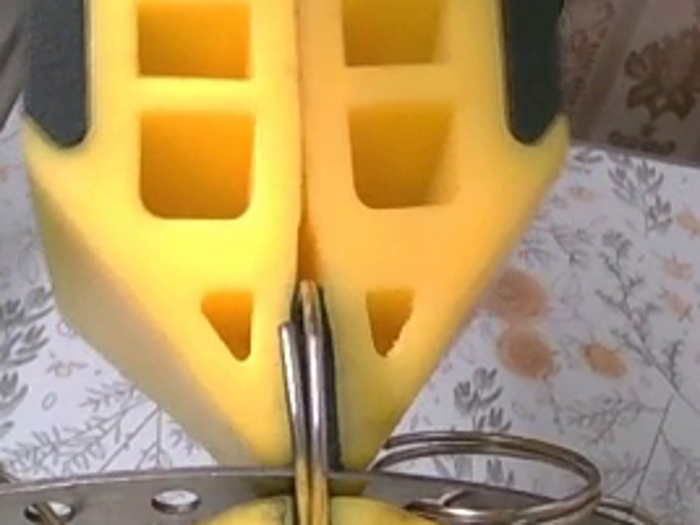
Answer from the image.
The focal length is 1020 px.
depth from camera for the surface at [476, 24]
Give it in cm. No need to be exact. Answer: approximately 10cm
Compare the surface at [594, 212] with the surface at [393, 11]: which one is closer to the camera? Answer: the surface at [393, 11]
Camera distance of the surface at [129, 275]? Give it in cm. No need to be exact. Answer: approximately 9cm
How much distance separates the camera from the surface at [366, 272]? Give it in cm. No need to be exact. Answer: approximately 9cm
